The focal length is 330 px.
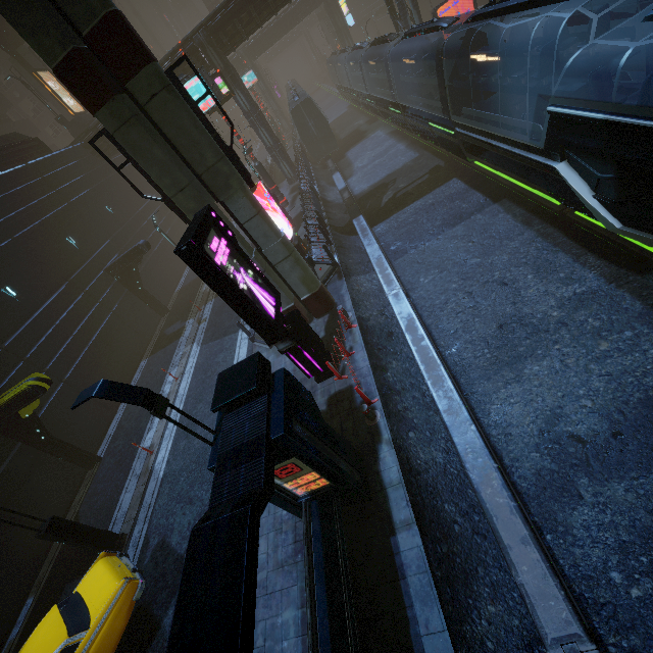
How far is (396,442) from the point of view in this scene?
8289 millimetres

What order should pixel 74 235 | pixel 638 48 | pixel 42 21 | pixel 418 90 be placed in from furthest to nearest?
pixel 74 235, pixel 418 90, pixel 638 48, pixel 42 21

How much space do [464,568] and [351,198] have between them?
19.8 metres

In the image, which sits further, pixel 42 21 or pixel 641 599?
pixel 42 21

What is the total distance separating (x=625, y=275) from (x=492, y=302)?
332 cm

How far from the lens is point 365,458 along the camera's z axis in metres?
8.25

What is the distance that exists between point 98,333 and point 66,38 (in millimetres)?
15645

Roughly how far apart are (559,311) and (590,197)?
301 cm

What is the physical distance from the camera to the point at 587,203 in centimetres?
834

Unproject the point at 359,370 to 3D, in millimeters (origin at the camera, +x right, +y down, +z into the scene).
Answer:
(1051, 1406, 10344)

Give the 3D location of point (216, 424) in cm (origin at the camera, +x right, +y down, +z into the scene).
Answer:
(-225, 202, 668)

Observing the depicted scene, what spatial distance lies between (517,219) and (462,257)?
8.11 ft

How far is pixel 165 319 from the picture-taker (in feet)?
79.0

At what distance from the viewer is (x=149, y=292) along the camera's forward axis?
25266 millimetres

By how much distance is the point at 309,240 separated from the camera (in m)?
17.0

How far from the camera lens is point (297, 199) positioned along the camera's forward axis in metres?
26.2

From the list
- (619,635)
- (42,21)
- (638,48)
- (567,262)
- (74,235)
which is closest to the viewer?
(619,635)

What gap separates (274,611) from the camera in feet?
23.1

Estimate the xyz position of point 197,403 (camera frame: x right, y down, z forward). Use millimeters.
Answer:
(-5615, 3351, 14203)

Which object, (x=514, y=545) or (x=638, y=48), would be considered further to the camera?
(x=638, y=48)

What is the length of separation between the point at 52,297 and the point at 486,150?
73.8ft

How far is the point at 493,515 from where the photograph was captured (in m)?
6.41
